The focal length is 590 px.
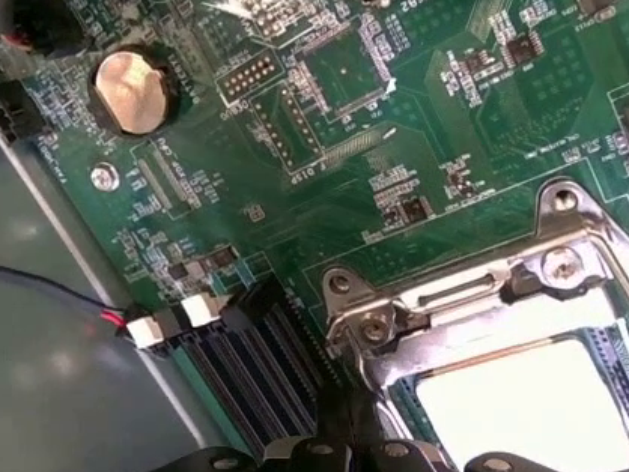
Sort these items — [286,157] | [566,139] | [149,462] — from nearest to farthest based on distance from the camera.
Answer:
[566,139] → [286,157] → [149,462]

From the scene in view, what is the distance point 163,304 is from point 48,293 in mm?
33

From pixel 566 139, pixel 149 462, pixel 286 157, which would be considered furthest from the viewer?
pixel 149 462

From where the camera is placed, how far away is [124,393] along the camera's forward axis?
0.166 m

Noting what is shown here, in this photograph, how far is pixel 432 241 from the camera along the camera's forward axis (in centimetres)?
14.2

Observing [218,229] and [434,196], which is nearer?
[434,196]

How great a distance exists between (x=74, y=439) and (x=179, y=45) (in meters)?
0.102

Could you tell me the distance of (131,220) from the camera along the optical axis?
16.7 cm

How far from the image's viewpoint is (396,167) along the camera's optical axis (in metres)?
0.138

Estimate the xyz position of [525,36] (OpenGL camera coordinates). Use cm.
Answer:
(4.2, 3.9, -11.8)

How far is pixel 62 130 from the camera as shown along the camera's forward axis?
162 mm

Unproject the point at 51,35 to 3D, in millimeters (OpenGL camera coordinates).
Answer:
(-61, 47, -137)

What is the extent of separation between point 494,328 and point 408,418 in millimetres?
41

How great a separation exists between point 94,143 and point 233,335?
0.214 feet

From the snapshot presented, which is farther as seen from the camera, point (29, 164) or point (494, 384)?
point (29, 164)

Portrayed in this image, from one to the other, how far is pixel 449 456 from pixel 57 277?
4.61 inches

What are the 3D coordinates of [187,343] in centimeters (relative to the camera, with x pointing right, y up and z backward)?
(-3.5, -2.9, -16.0)

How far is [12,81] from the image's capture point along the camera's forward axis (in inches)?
6.20

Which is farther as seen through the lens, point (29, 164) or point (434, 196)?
point (29, 164)

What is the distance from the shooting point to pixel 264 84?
0.139m

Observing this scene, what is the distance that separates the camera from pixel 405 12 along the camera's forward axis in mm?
124

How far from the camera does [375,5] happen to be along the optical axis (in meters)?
0.125

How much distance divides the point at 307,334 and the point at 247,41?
0.078 meters
